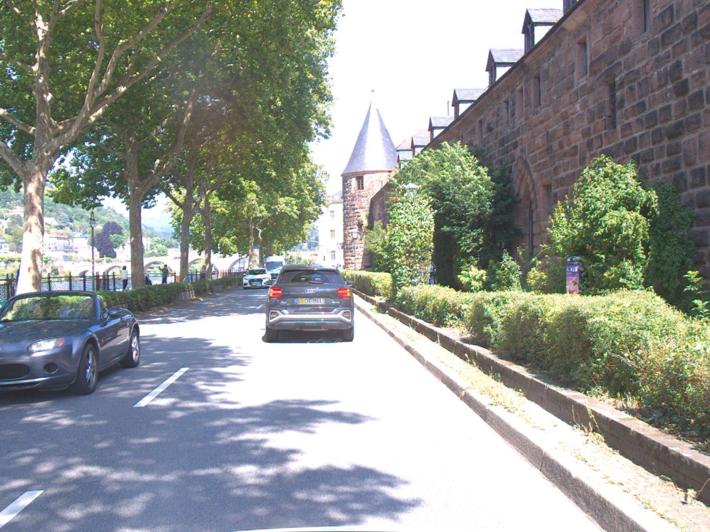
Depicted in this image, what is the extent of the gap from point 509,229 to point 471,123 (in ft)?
30.0

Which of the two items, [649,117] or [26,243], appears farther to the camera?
[26,243]

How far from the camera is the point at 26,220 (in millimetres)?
20892

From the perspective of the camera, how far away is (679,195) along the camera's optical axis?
15502 mm

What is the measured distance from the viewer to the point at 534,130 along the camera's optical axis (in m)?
27.0

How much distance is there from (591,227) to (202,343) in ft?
29.5

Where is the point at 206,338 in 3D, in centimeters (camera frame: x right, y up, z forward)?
(-309, -145, 1485)

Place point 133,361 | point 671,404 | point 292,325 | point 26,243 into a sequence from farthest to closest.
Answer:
1. point 26,243
2. point 292,325
3. point 133,361
4. point 671,404

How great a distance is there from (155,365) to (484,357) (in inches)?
197

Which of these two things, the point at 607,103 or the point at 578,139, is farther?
the point at 578,139

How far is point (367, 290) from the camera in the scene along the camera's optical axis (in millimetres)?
31753

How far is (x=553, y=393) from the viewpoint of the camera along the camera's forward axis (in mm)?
6899

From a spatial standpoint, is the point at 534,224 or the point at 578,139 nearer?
the point at 578,139

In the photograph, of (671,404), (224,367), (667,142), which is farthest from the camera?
(667,142)

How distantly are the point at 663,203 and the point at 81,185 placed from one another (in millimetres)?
37762

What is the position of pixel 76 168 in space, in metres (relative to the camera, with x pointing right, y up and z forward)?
(-17.89, 5.97, 45.51)

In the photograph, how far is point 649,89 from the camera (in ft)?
60.6

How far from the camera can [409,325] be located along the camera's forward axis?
16053 mm

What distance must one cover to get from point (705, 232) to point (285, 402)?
473 inches

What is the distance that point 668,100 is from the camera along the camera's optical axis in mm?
17593

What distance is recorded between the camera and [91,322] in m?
9.31

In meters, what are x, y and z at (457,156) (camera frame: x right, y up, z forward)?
(4.69, 4.79, 32.95)

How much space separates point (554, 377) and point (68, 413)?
5014 millimetres
